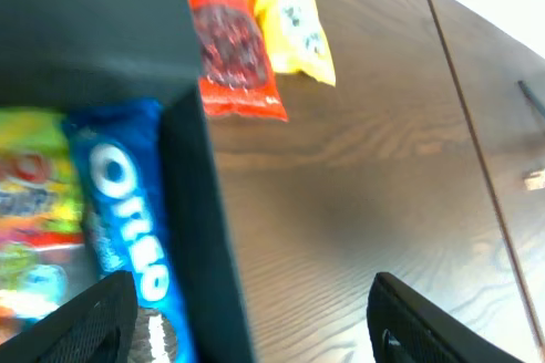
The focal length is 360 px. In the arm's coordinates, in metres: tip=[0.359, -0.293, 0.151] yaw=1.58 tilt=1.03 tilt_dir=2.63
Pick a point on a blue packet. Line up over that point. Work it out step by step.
Blue packet: at (110, 131)
Going straight down, the gripper lands at: (72, 298)
Gap right in the picture ≈ -0.009 m, ignoring height (the point only appears right of the landing spot because of the viewpoint)
Gap up in the picture ≈ 0.087 m
Picture right, in the arm's axes = (cos(yaw), sin(yaw)) = (cos(1.58), sin(1.58)) = (-0.009, 1.000)
Picture up, in the arm's axes = (-sin(yaw), cos(yaw)) = (-1.000, -0.009)
Move = gap right * picture right + gap up * picture up = -0.009 * (-0.009, 1.000) + 0.087 * (-1.000, -0.009) = (-0.087, -0.010) m
New position = tip + move = (0.359, -0.293) + (-0.087, -0.010) = (0.272, -0.303) m
Length of the move = sqrt((-0.087)^2 + (-0.010)^2) = 0.088 m
Already lined up (within 0.02 m)? 0.088 >= 0.02, so no
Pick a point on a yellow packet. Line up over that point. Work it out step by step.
Yellow packet: at (285, 1)
Going straight down, the gripper lands at: (72, 298)
Gap right in the picture ≈ 0.144 m
Gap up in the picture ≈ 0.291 m
Picture right, in the arm's axes = (cos(yaw), sin(yaw)) = (cos(1.58), sin(1.58)) = (-0.009, 1.000)
Picture up, in the arm's axes = (-sin(yaw), cos(yaw)) = (-1.000, -0.009)
Move = gap right * picture right + gap up * picture up = 0.144 * (-0.009, 1.000) + 0.291 * (-1.000, -0.009) = (-0.292, 0.141) m
New position = tip + move = (0.359, -0.293) + (-0.292, 0.141) = (0.067, -0.152) m
Length of the move = sqrt((-0.292)^2 + 0.141^2) = 0.324 m
Already lined up (within 0.02 m)? 0.324 >= 0.02, so no
